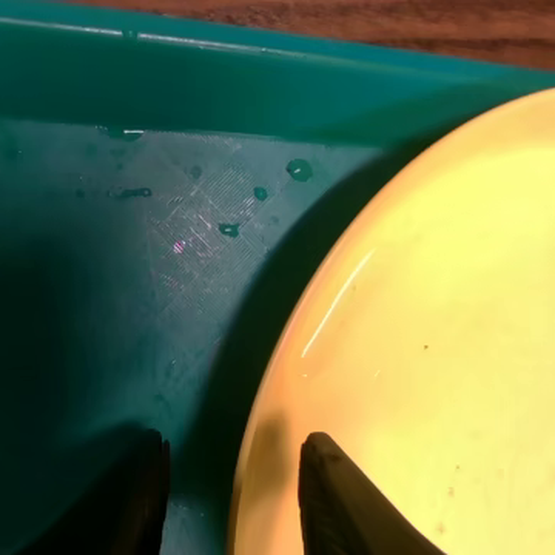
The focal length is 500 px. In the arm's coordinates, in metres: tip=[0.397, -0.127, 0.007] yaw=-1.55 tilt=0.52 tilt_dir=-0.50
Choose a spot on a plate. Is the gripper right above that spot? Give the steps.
Plate: at (501, 352)
Where the gripper would land: (216, 438)
Error right in the image ≈ 0.069 m
Error up in the image ≈ 0.017 m
Image right, in the arm's axes = (cos(yaw), sin(yaw)) = (cos(-1.55), sin(-1.55)) = (0.021, -1.000)
Image up, in the arm's axes = (-sin(yaw), cos(yaw)) = (1.000, 0.021)
Move = error right × image right + error up × image up = 0.069 × (0.021, -1.000) + 0.017 × (1.000, 0.021) = (0.018, -0.069) m
Target = tip + move = (0.397, -0.127) + (0.018, -0.069) = (0.415, -0.196) m
Length of the move = √(0.018² + (-0.069)²) = 0.071 m
Lined up (within 0.02 m)? 0.071 ≥ 0.02, so no
